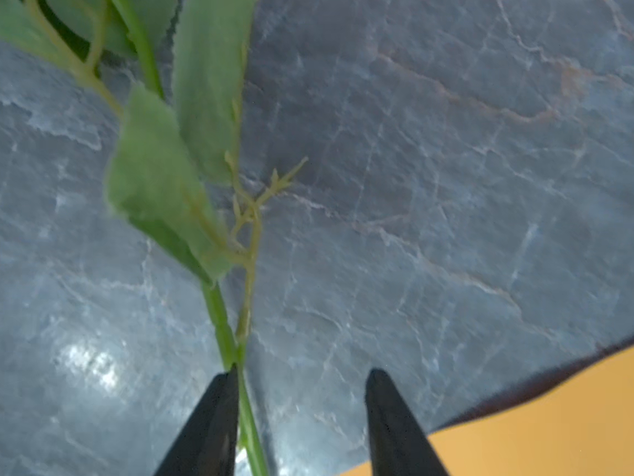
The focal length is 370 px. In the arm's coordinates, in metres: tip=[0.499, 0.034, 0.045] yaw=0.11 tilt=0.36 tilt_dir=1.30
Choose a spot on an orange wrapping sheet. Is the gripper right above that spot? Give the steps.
Orange wrapping sheet: at (605, 449)
Spot straight below the gripper: (276, 334)
Error right in the picture ≈ 0.132 m
Error up in the picture ≈ -0.055 m
Picture right, in the arm's axes = (cos(yaw), sin(yaw)) = (cos(0.11), sin(0.11)) = (0.994, 0.110)
Picture up, in the arm's axes = (-sin(yaw), cos(yaw)) = (-0.110, 0.994)
Move = error right * picture right + error up * picture up = 0.132 * (0.994, 0.110) + (-0.055) * (-0.110, 0.994) = (0.137, -0.040) m
New position = tip + move = (0.499, 0.034) + (0.137, -0.040) = (0.636, -0.006) m
Length of the move = sqrt(0.137^2 + (-0.040)^2) = 0.143 m
Lined up (within 0.02 m)? 0.143 >= 0.02, so no
